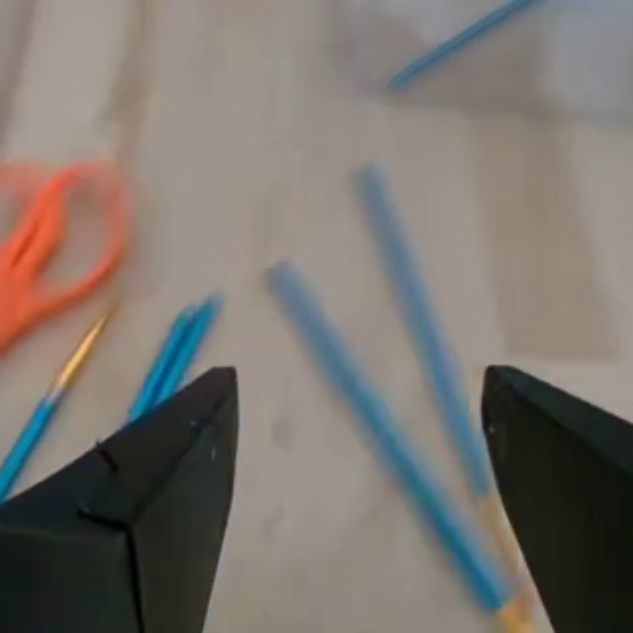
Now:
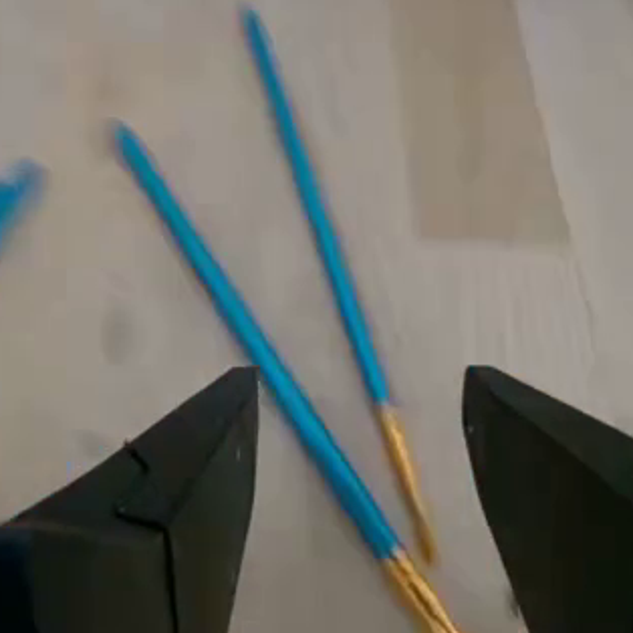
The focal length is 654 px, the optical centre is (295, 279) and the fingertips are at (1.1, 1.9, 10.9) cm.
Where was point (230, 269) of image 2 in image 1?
[367, 370]
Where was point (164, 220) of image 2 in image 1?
[315, 339]
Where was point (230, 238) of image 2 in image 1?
[365, 353]
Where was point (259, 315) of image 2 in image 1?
[391, 412]
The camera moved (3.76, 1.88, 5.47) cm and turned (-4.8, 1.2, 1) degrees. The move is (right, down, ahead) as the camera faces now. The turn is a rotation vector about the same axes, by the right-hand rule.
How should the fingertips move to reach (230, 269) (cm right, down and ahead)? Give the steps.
In image 1: (367, 370)
Lens distortion: small
With the camera's turn undone = (367, 370) rotated by (4.8, -1.2, -1) degrees = (354, 313)
Disparity in x = 354 - 230 = 124 px
Pixels from centre = 354 - 295 = 59 px
Depth = (focal length * move right - pixels from centre * move ahead) / disparity = (654 * 3.76 - 59 * 5.47) / 124 = (2459.04 - 322.73) / 124 = 2136.31 / 124 = 17.2 cm
Right of the camera = (x - centre x) * depth / focal length = (230 - 295) * 17.2 / 654 = -1.7 cm
Down from the camera = (y - centre y) * depth / focal length = (269 - 279) * 17.2 / 654 = -0.3 cm
Offset = (right, down, depth) - fingertips = (-1.7, -0.3, 17.2) - (1.1, 1.9, 10.9) = (-2.8, -2.2, 6.3) cm
Is that point where the fingertips would close? no
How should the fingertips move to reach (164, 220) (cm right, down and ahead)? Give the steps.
In image 1: (315, 339)
Lens distortion: small
With the camera's turn undone = (315, 339) rotated by (4.8, -1.2, -1) degrees = (302, 284)
Disparity in x = 302 - 164 = 138 px
Pixels from centre = 302 - 295 = 7 px
Depth = (focal length * move right - pixels from centre * move ahead) / disparity = (654 * 3.76 - 7 * 5.47) / 138 = (2459.04 - 38.29) / 138 = 2420.75 / 138 = 17.5 cm
Right of the camera = (x - centre x) * depth / focal length = (164 - 295) * 17.5 / 654 = -3.5 cm
Down from the camera = (y - centre y) * depth / focal length = (220 - 279) * 17.5 / 654 = -1.6 cm
Offset = (right, down, depth) - fingertips = (-3.5, -1.6, 17.5) - (1.1, 1.9, 10.9) = (-4.6, -3.5, 6.6) cm
Is that point where the fingertips would close? no
